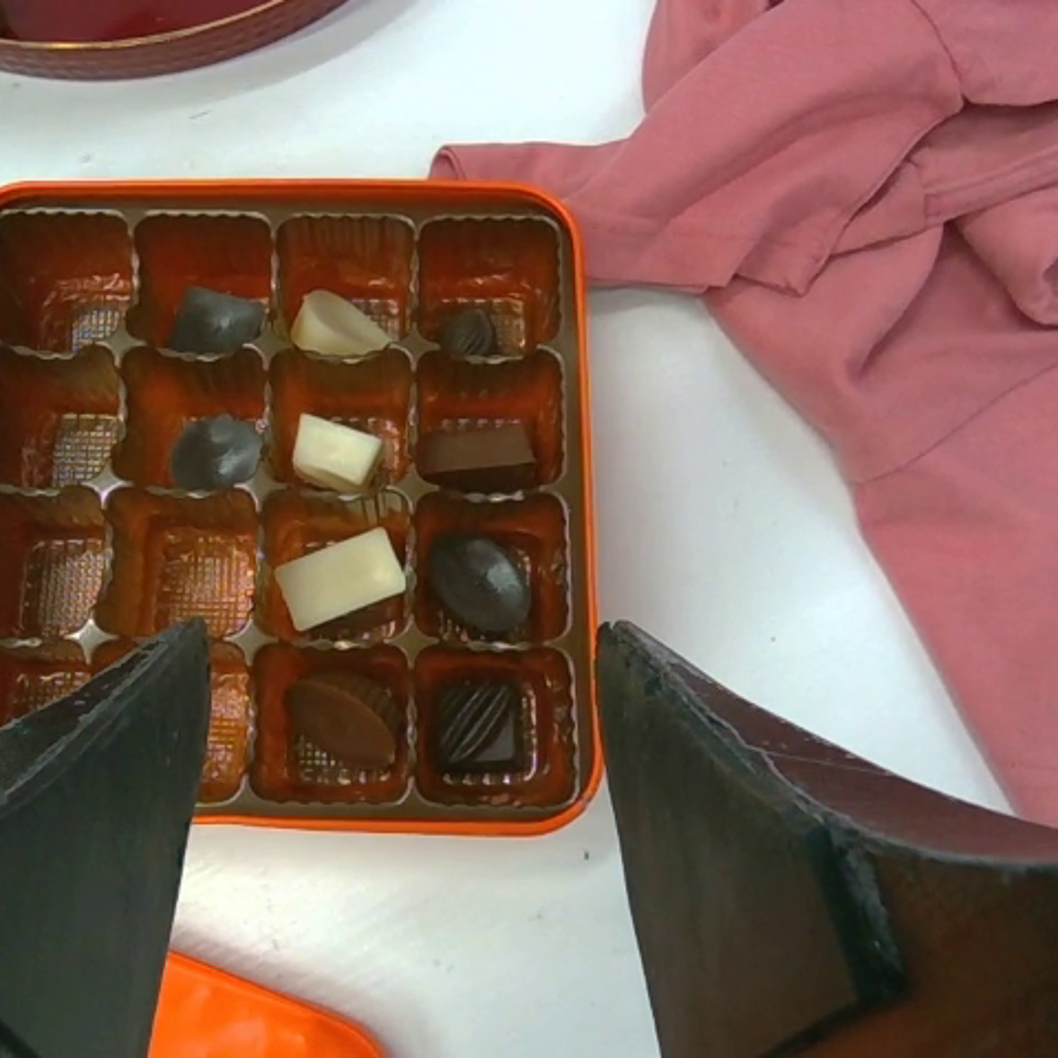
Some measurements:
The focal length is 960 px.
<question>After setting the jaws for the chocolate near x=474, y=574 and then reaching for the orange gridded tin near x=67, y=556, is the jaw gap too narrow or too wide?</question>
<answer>too narrow</answer>
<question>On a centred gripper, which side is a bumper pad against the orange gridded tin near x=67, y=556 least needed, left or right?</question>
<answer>right</answer>
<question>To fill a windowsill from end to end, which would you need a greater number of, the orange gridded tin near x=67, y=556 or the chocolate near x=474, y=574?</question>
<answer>the chocolate</answer>
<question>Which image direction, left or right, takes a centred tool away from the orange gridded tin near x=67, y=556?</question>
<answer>right</answer>
